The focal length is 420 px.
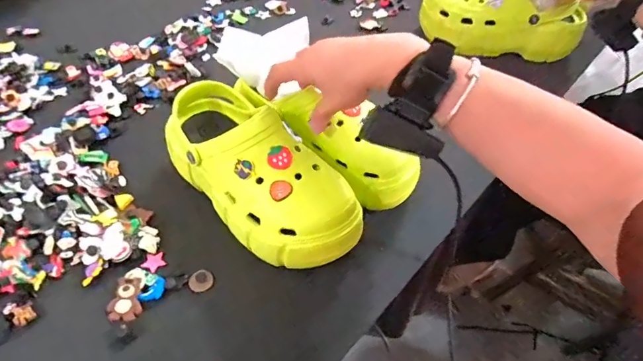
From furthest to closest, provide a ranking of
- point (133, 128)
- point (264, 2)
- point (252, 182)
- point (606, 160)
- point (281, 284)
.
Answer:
point (264, 2), point (133, 128), point (281, 284), point (252, 182), point (606, 160)

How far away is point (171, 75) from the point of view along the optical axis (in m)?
0.649

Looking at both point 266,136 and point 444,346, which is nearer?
point 266,136

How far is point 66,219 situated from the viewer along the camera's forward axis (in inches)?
18.21

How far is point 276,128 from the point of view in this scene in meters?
0.442

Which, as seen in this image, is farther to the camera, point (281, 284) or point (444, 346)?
point (444, 346)

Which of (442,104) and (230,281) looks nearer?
(442,104)

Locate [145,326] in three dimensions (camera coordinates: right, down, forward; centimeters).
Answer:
(-17.2, 14.3, 41.4)

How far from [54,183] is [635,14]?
77.2cm

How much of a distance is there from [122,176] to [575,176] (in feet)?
1.586

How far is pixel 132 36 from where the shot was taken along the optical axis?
733 mm

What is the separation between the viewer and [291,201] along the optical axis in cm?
41.9

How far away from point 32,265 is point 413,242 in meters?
0.409

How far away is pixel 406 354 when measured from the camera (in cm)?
114.7

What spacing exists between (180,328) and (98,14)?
24.49 inches

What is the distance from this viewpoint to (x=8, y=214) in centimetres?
45.5

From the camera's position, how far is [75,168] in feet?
1.672

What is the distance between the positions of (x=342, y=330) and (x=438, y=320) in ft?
2.559

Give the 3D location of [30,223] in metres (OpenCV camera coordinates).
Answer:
(-0.315, 0.046, 0.457)

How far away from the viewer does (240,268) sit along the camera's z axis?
0.465 meters

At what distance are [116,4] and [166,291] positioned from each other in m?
0.614

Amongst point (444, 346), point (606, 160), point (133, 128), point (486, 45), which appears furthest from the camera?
point (444, 346)

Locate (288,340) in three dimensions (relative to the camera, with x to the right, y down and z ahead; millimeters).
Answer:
(-36, 173, 457)
